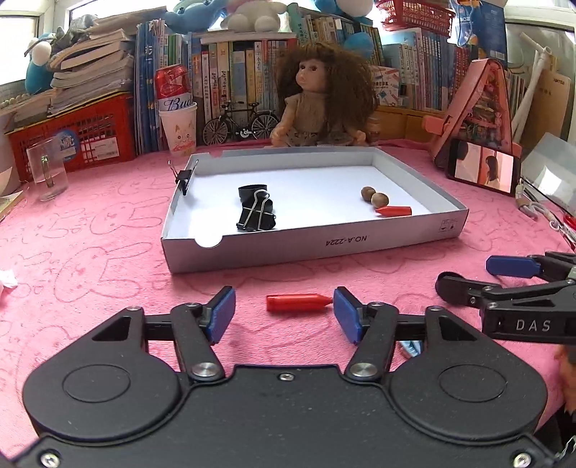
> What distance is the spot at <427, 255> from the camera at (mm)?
Approximately 233 millimeters.
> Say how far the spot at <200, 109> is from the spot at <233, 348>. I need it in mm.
Approximately 519 millimeters.
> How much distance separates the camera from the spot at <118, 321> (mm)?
Approximately 79 millimeters.
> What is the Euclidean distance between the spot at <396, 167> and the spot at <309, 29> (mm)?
Approximately 405 millimeters.
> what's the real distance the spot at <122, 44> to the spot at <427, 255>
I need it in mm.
Approximately 623 millimeters.
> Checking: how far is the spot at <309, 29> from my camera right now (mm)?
Approximately 498 millimeters.
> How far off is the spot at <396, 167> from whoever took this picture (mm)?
Approximately 370 millimeters.
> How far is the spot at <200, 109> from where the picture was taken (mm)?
Approximately 523 millimeters.
